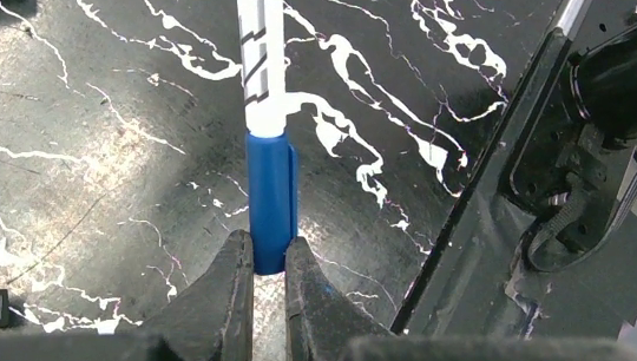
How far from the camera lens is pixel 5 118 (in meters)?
0.207

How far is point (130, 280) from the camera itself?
211mm

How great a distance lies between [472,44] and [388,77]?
6.8cm

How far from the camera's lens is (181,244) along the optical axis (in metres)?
0.223

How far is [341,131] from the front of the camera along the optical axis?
268 mm

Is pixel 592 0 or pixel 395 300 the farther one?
pixel 592 0

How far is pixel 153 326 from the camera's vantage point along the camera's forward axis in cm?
8.1

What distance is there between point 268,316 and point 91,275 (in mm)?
79

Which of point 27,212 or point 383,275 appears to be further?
point 383,275

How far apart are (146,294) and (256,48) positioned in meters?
0.138

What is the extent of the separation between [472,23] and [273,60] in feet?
0.797

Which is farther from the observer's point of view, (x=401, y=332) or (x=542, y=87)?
(x=542, y=87)

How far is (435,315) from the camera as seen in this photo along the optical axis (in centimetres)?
26.4

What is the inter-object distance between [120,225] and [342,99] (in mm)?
130

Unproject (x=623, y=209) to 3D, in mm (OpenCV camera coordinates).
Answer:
(159, 15, 277)

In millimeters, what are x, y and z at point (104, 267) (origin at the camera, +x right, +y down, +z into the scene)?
(-90, 37, 208)

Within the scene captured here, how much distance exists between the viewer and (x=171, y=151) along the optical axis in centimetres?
23.1

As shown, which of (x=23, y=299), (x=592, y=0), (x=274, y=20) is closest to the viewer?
(x=274, y=20)

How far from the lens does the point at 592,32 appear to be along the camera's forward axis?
1.162ft

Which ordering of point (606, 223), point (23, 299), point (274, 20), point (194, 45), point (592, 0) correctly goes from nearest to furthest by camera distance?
point (274, 20)
point (23, 299)
point (194, 45)
point (606, 223)
point (592, 0)

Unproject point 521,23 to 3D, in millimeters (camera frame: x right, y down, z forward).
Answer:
(131, -101, 339)

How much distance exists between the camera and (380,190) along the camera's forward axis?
26.8cm

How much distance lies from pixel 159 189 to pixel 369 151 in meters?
0.110
